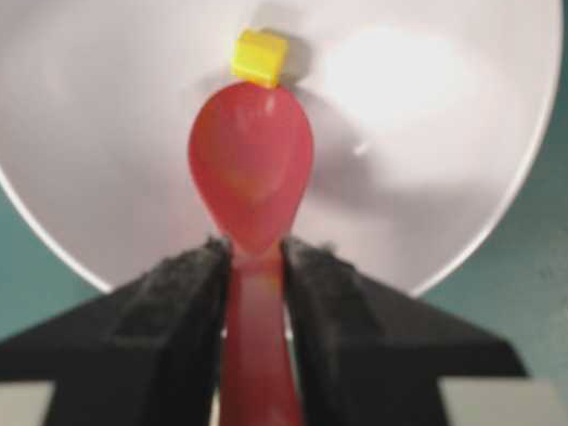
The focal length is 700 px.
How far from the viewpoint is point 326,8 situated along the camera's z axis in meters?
0.218

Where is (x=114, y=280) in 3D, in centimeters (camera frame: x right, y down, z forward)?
(-5.0, 2.0, 20.5)

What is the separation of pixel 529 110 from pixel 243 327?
0.085m

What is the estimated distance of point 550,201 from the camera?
0.777 feet

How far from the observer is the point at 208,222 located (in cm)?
22.6

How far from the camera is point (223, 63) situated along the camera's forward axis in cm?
22.8

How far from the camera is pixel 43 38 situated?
0.206 m

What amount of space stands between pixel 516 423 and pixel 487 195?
11.3 centimetres

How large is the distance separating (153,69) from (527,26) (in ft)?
0.378

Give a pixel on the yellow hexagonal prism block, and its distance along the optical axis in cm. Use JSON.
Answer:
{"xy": [258, 56], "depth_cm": 21.4}

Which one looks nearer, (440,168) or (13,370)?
(13,370)

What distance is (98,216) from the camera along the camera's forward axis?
0.212 m

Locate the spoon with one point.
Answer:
(252, 170)

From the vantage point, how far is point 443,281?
255 millimetres

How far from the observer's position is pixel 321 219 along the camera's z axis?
0.719ft

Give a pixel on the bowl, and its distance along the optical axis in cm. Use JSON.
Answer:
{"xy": [66, 94], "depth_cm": 21.3}

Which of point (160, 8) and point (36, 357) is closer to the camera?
point (36, 357)

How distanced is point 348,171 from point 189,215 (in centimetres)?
5.3

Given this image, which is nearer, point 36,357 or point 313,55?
point 36,357

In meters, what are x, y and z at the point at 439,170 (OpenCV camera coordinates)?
(0.043, -0.012, 0.198)
